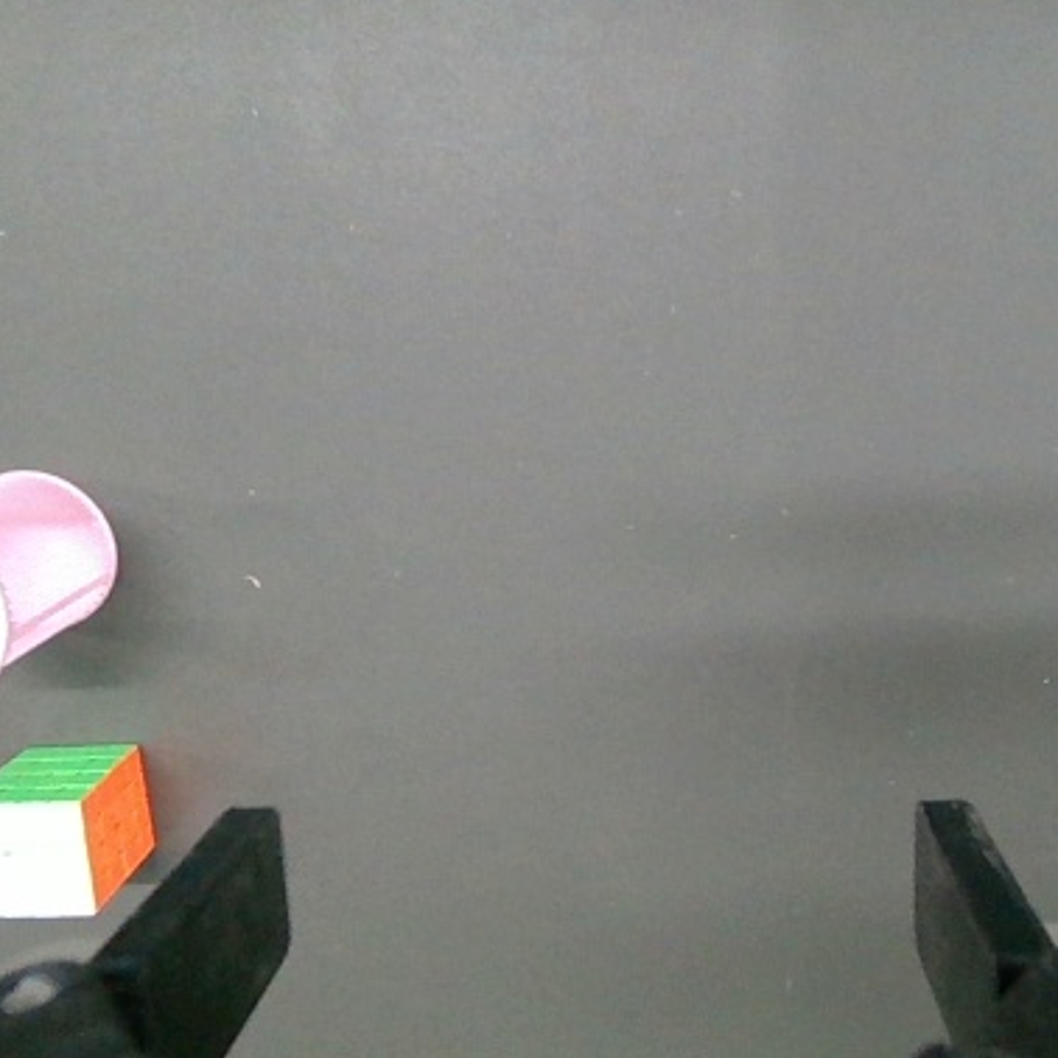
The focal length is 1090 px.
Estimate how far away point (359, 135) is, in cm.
49.8
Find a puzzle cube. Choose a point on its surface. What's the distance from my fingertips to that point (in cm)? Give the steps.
Where the fingertips would meet: at (604, 875), depth ≈ 16.4 cm
Puzzle cube: at (57, 829), depth ≈ 50.8 cm
Ahead = object depth - fingertip depth = 50.8 - 16.4 = 34.4 cm
Right of the fingertips ≈ -28.0 cm
Down from the fingertips ≈ 11.0 cm
Distance = √(ahead² + right² + down²) = √(34.4² + (-28.0)² + 11.0²) = 45.7 cm
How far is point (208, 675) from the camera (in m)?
0.55
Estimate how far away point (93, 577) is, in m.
0.52
